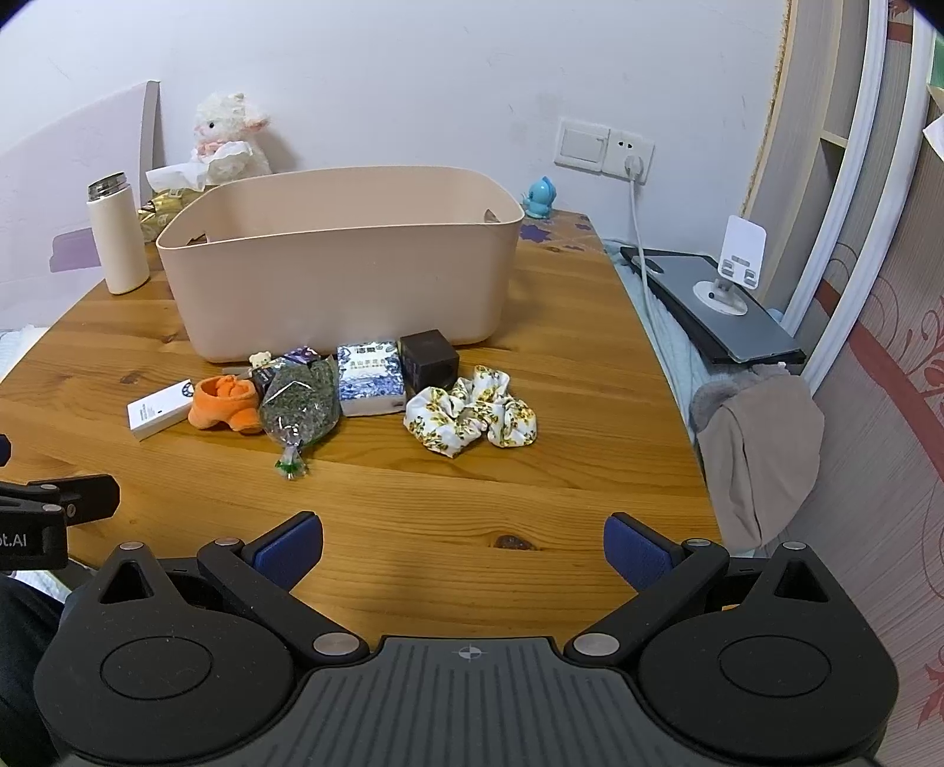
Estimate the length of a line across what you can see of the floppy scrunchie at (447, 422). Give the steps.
Real size ≈ 8.4 cm
Opposite edges: (403, 421), (523, 402)
Size in the image = sqrt((523 - 403)^2 + (421 - 402)^2) = 121 px
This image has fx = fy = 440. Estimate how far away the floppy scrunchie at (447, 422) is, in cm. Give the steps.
Distance from the camera = focal length * real size / size in the image = 440 * 8.4 / 121 = 30.5 cm
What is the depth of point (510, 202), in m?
0.355
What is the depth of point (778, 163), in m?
0.576
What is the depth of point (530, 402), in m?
0.338
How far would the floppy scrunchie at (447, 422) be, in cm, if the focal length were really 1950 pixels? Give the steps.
Distance from the camera = focal length * real size / size in the image = 1950 * 8.4 / 121 = 135.4 cm
